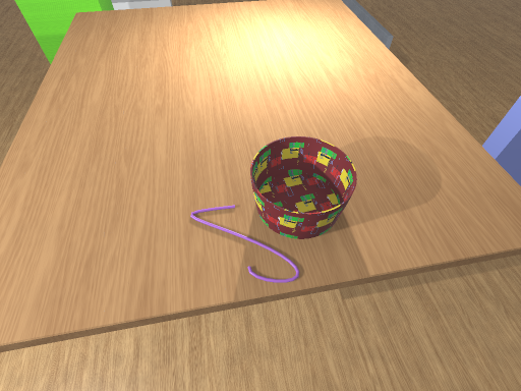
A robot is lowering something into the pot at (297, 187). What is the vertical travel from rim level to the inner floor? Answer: approximately 8 centimeters
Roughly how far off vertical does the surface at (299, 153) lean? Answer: approximately 6°
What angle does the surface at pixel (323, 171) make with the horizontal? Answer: approximately 82°
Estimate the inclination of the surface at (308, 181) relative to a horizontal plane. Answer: approximately 1°
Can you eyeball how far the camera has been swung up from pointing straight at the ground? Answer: approximately 39°
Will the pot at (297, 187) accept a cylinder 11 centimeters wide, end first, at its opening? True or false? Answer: true
